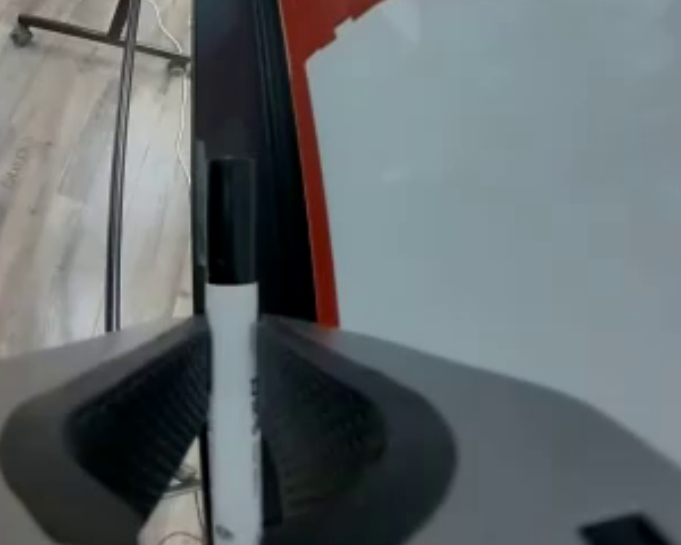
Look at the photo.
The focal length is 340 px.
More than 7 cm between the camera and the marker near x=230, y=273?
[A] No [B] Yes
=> [B] Yes
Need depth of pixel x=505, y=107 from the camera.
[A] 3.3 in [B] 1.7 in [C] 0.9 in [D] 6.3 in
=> [A] 3.3 in
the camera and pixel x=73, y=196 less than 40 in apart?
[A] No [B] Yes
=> [B] Yes
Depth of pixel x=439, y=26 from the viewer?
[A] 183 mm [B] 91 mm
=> [B] 91 mm
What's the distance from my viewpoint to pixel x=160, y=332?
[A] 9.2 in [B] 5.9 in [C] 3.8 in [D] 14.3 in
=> [C] 3.8 in
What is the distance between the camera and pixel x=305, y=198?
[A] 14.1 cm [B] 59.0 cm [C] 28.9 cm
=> [A] 14.1 cm
